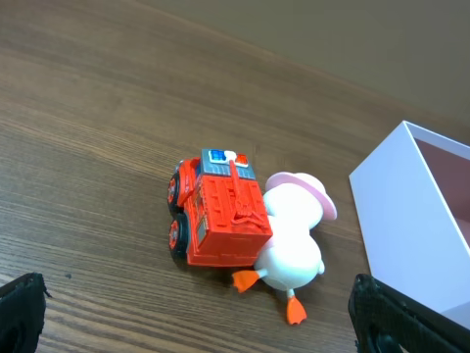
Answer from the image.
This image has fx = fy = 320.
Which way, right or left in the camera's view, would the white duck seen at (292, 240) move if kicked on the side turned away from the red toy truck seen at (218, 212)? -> left
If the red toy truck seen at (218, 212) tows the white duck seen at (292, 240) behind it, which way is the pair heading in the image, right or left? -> left
